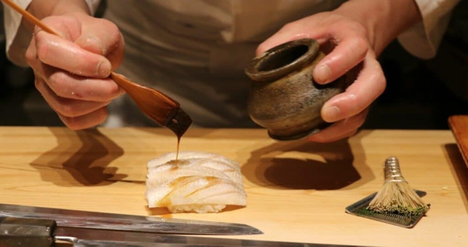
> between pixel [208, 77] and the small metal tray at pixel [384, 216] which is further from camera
pixel [208, 77]
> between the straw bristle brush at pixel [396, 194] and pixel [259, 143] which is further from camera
pixel [259, 143]
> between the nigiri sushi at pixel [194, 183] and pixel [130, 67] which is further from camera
pixel [130, 67]
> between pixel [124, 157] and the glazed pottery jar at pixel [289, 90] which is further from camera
pixel [124, 157]
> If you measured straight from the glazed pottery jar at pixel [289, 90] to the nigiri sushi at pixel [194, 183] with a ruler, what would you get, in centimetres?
10.0
